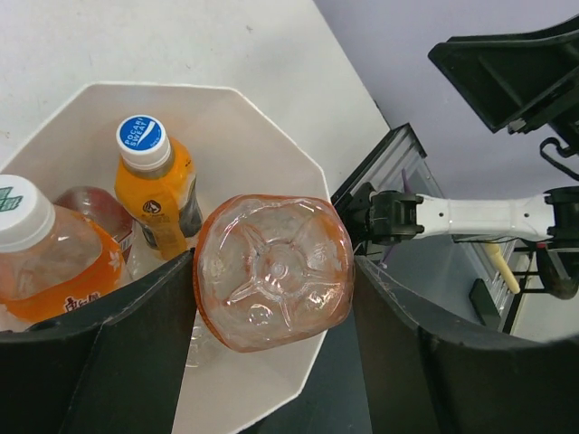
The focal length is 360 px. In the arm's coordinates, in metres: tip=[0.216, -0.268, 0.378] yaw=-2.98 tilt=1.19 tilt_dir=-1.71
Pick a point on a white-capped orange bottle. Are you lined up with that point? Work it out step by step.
White-capped orange bottle: pixel (46, 250)
Where the gripper would land, going straight down: (275, 262)
Gap right in the picture ≈ -0.080 m
Gap up in the picture ≈ 0.006 m
Picture right, in the arm's axes = (cos(yaw), sin(yaw)) = (cos(-2.98), sin(-2.98)) = (-0.987, -0.161)
Picture up, in the arm's axes = (-sin(yaw), cos(yaw)) = (0.161, -0.987)
Move = gap right × picture right + gap up × picture up = -0.080 × (-0.987, -0.161) + 0.006 × (0.161, -0.987) = (0.080, 0.007) m
Target = tip + move = (0.216, -0.268) + (0.080, 0.007) = (0.296, -0.261) m
Distance to move = √(0.080² + 0.007²) = 0.080 m
Lined up (within 0.02 m)? 0.080 ≥ 0.02, so no
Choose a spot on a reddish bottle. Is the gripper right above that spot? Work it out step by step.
Reddish bottle: pixel (90, 206)
Where the gripper would land, going straight down: (275, 262)
Gap right in the picture ≈ -0.056 m
Gap up in the picture ≈ 0.050 m
Picture right, in the arm's axes = (cos(yaw), sin(yaw)) = (cos(-2.98), sin(-2.98)) = (-0.987, -0.161)
Picture up, in the arm's axes = (-sin(yaw), cos(yaw)) = (0.161, -0.987)
Move = gap right × picture right + gap up × picture up = -0.056 × (-0.987, -0.161) + 0.050 × (0.161, -0.987) = (0.063, -0.040) m
Target = tip + move = (0.216, -0.268) + (0.063, -0.040) = (0.279, -0.308) m
Distance to move = √(0.063² + (-0.040)²) = 0.075 m
Lined up (within 0.02 m)? 0.075 ≥ 0.02, so no
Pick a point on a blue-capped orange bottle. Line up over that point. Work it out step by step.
Blue-capped orange bottle: pixel (153, 176)
Where the gripper would land, going straight down: (275, 262)
Gap right in the picture ≈ -0.026 m
Gap up in the picture ≈ 0.064 m
Picture right, in the arm's axes = (cos(yaw), sin(yaw)) = (cos(-2.98), sin(-2.98)) = (-0.987, -0.161)
Picture up, in the arm's axes = (-sin(yaw), cos(yaw)) = (0.161, -0.987)
Move = gap right × picture right + gap up × picture up = -0.026 × (-0.987, -0.161) + 0.064 × (0.161, -0.987) = (0.036, -0.059) m
Target = tip + move = (0.216, -0.268) + (0.036, -0.059) = (0.252, -0.327) m
Distance to move = √(0.036² + (-0.059)²) = 0.069 m
Lined up before moving (within 0.02 m)? 0.069 ≥ 0.02, so no
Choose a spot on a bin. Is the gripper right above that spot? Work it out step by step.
Bin: pixel (271, 127)
Where the gripper would land, going straight down: (275, 262)
Gap right in the picture ≈ 0.042 m
Gap up in the picture ≈ 0.102 m
Picture right, in the arm's axes = (cos(yaw), sin(yaw)) = (cos(-2.98), sin(-2.98)) = (-0.987, -0.161)
Picture up, in the arm's axes = (-sin(yaw), cos(yaw)) = (0.161, -0.987)
Move = gap right × picture right + gap up × picture up = 0.042 × (-0.987, -0.161) + 0.102 × (0.161, -0.987) = (-0.025, -0.107) m
Target = tip + move = (0.216, -0.268) + (-0.025, -0.107) = (0.191, -0.375) m
Distance to move = √((-0.025)² + (-0.107)²) = 0.110 m
Lined up (within 0.02 m)? 0.110 ≥ 0.02, so no
